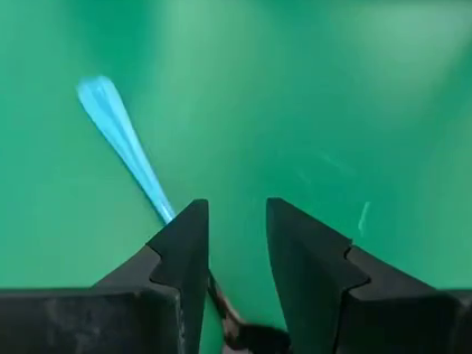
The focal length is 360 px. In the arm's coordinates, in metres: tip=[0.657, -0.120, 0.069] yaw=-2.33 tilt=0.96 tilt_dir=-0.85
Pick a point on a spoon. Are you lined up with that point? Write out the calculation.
Spoon: at (260, 333)
Spot straight below the gripper: (216, 272)
Offset right in the image ≈ 0.016 m
Offset up in the image ≈ -0.023 m
Image right, in the arm's axes = (cos(yaw), sin(yaw)) = (cos(-2.33), sin(-2.33)) = (-0.688, -0.725)
Image up, in the arm's axes = (-sin(yaw), cos(yaw)) = (0.725, -0.688)
Move = offset right × image right + offset up × image up = 0.016 × (-0.688, -0.725) + (-0.023) × (0.725, -0.688) = (-0.028, 0.004) m
Goal = tip + move = (0.657, -0.120) + (-0.028, 0.004) = (0.629, -0.116) m
Distance to move = √((-0.028)² + 0.004²) = 0.028 m
Lined up (within 0.02 m)? 0.028 ≥ 0.02, so no
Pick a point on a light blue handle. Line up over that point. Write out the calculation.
Light blue handle: at (100, 98)
Spot straight below the gripper: (216, 272)
Offset right in the image ≈ -0.062 m
Offset up in the image ≈ 0.090 m
Image right, in the arm's axes = (cos(yaw), sin(yaw)) = (cos(-2.33), sin(-2.33)) = (-0.688, -0.725)
Image up, in the arm's axes = (-sin(yaw), cos(yaw)) = (0.725, -0.688)
Move = offset right × image right + offset up × image up = -0.062 × (-0.688, -0.725) + 0.090 × (0.725, -0.688) = (0.108, -0.017) m
Goal = tip + move = (0.657, -0.120) + (0.108, -0.017) = (0.765, -0.137) m
Distance to move = √(0.108² + (-0.017)²) = 0.109 m
Lined up before moving (within 0.02 m)? 0.109 ≥ 0.02, so no
